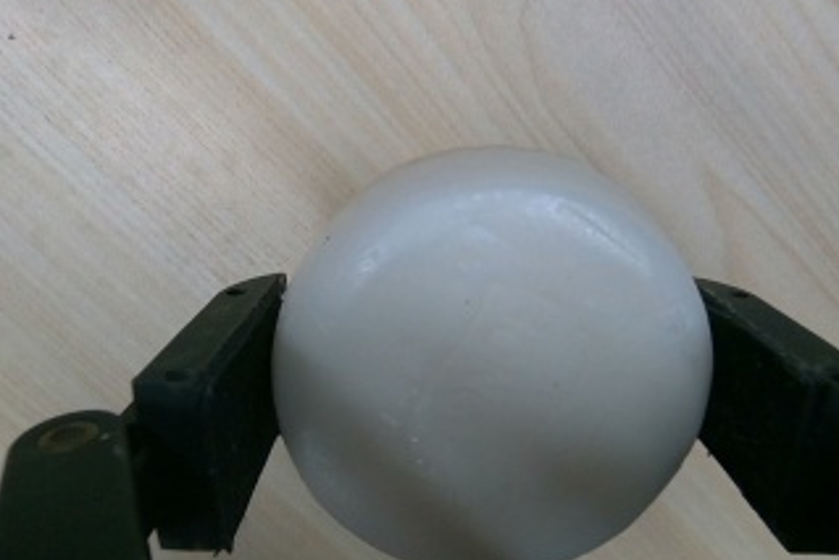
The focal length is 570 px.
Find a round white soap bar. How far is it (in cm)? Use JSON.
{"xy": [490, 350], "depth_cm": 7.6}
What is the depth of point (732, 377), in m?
0.083
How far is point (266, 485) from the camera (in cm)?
16.4
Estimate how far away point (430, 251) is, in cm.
7.4
